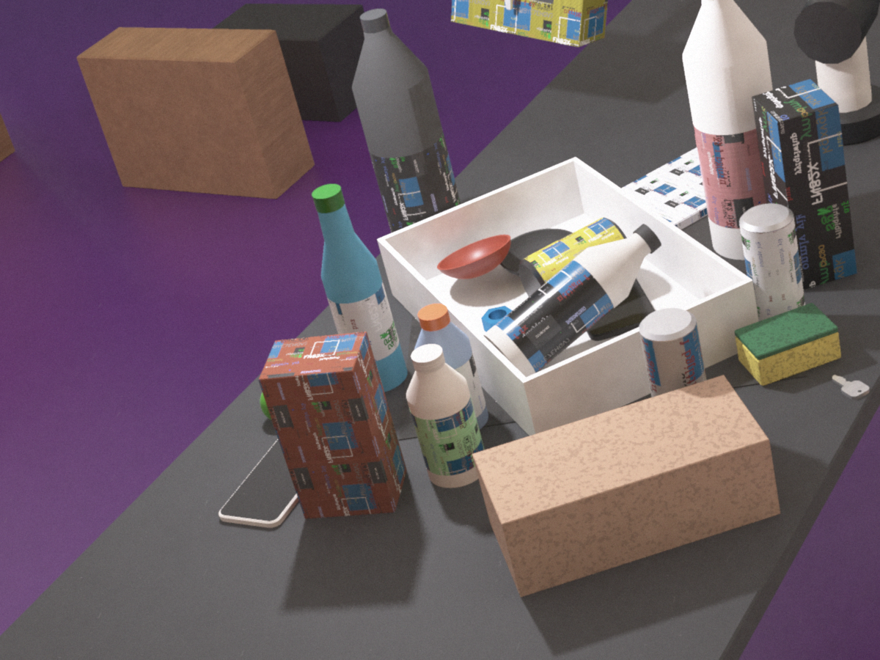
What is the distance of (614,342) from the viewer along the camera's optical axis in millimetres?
1674

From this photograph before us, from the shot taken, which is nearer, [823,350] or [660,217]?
[823,350]

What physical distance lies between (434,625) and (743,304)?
47.3cm

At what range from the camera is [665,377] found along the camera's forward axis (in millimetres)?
1581

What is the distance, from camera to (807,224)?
69.92 inches

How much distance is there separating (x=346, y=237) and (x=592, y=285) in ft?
0.838

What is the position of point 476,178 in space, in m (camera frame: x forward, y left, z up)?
(2.207, -0.047, 0.194)

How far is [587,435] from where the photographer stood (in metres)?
1.543

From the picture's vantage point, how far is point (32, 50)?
18.241 ft

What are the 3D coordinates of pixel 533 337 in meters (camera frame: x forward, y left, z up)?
(1.739, -0.095, -0.008)

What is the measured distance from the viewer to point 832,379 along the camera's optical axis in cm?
166.9

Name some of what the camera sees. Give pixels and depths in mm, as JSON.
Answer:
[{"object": "bottle", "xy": [571, 301], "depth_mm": 1744}, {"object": "sponge", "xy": [787, 344], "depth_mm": 1672}]

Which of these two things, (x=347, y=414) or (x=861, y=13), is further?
(x=861, y=13)

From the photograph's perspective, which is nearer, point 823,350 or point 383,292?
point 823,350

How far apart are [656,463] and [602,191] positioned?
0.560m

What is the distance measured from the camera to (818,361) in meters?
1.690

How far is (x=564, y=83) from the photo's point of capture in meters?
2.393

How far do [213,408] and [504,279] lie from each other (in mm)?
1625
